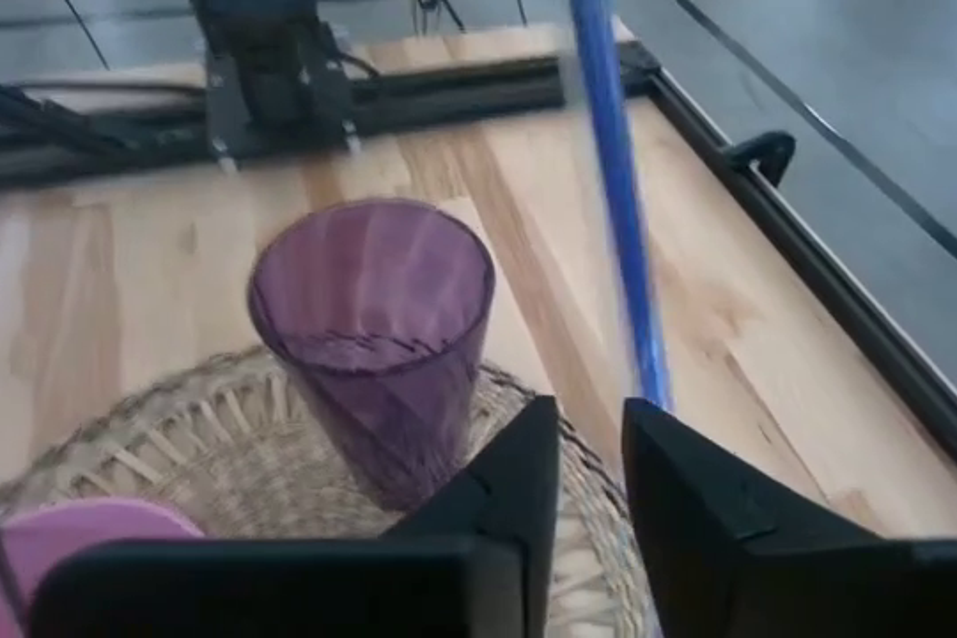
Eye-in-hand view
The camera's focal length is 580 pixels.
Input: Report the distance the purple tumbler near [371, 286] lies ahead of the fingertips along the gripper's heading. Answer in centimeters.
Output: 15.1
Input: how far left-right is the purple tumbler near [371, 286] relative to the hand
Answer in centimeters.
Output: left 8.5
